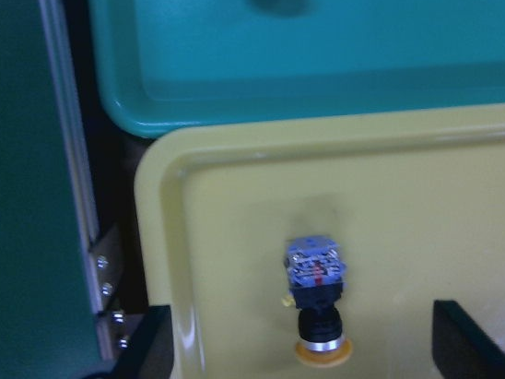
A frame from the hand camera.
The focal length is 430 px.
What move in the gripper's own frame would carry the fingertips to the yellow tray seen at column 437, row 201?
Right 10.5 cm, up 1.6 cm and forward 13.7 cm
